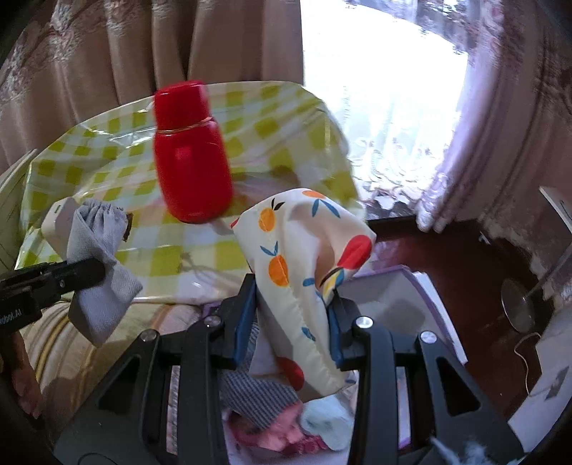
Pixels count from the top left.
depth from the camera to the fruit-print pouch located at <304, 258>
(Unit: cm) Approximately 9.6 centimeters
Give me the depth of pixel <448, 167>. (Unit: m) Approximately 0.844 meters
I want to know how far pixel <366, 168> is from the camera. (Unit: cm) Approximately 100.6 centimeters
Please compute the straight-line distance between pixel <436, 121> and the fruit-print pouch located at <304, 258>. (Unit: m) Approximately 1.222 meters
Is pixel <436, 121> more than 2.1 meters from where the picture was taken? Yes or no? No
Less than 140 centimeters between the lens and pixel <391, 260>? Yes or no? Yes
